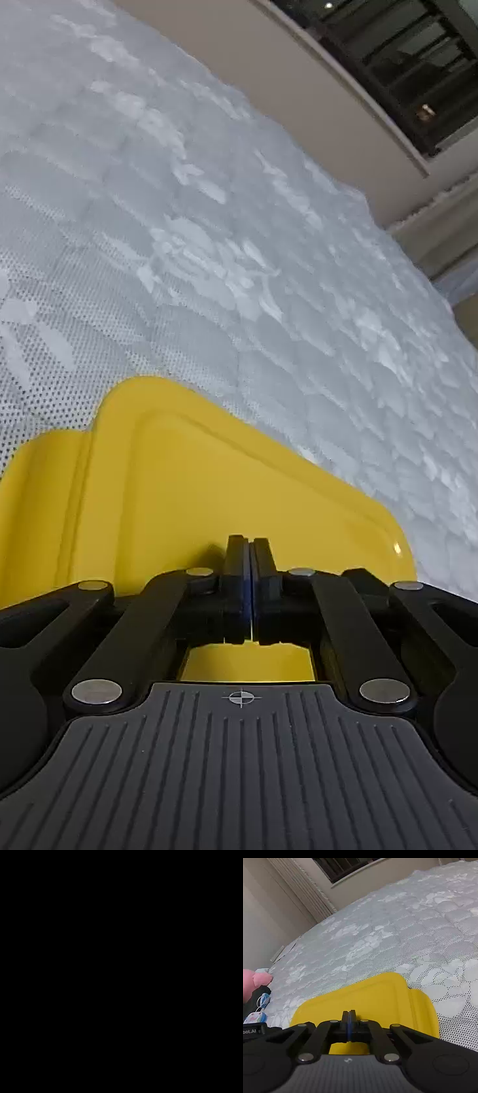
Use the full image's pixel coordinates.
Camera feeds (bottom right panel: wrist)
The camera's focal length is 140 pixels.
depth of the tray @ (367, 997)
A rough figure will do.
17 centimeters
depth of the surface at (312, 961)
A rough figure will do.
57 centimeters
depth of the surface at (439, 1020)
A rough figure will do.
16 centimeters
